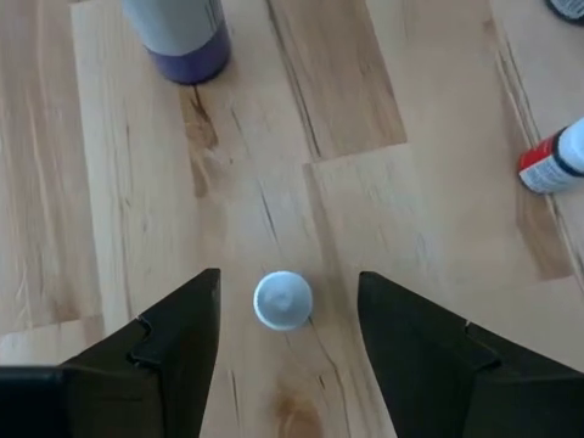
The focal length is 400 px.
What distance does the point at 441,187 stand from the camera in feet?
0.521

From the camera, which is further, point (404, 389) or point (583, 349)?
point (583, 349)

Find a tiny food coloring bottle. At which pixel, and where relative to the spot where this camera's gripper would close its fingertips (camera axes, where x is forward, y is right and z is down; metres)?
[284,299], offset (0.000, -0.004, 0.003)

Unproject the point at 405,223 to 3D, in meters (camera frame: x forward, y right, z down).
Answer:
(0.156, 0.044, 0.002)

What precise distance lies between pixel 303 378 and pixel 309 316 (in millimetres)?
22

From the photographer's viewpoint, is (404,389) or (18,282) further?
(18,282)

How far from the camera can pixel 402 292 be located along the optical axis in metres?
0.094

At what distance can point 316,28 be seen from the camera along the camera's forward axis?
6.81 inches

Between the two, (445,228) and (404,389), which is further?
(445,228)

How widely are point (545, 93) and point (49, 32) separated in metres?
0.218

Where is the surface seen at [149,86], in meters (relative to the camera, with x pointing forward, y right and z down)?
(0.168, -0.063, -0.058)

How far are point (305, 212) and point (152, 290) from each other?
68 millimetres

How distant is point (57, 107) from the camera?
16.6cm

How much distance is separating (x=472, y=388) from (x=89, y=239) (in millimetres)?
145

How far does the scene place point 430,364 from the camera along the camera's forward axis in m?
0.073

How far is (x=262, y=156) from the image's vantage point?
0.531 feet

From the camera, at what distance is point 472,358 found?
0.064 m

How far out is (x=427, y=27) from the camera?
173 mm
